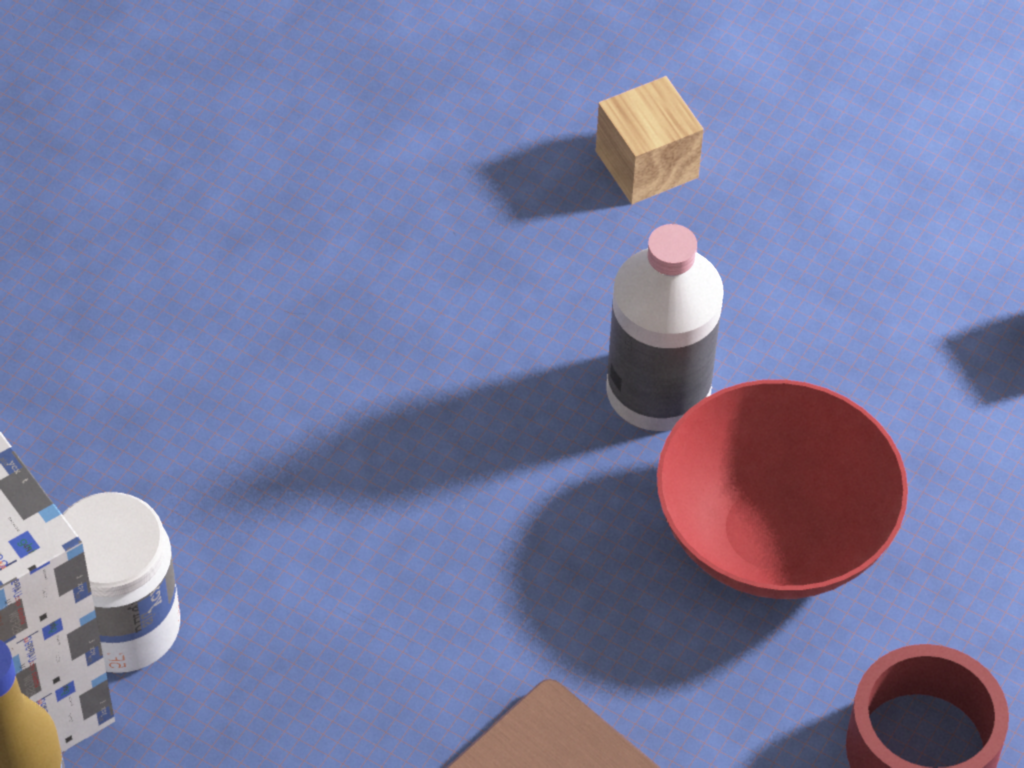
- How far off is the block at 649,140 from whoever took this picture?
(A) 14.8 feet
(B) 6.9 feet
(C) 3.3 feet
- B
- Give the depth of the jar at 128,578 relative to the camera.
(A) 6.1 feet
(B) 8.7 feet
- A
- Find the depth of the bowl at 781,488.
(A) 6.6 feet
(B) 10.8 feet
(C) 29.0 feet
(D) 17.7 feet
- A
- What's the z-distance of the spot at 3,607 from the camera?
(A) 3.6 feet
(B) 5.7 feet
- B
- If I'm looking through this camera, how far away is the spot at 19,554?
(A) 2.9 feet
(B) 1.5 feet
(C) 5.7 feet
- C
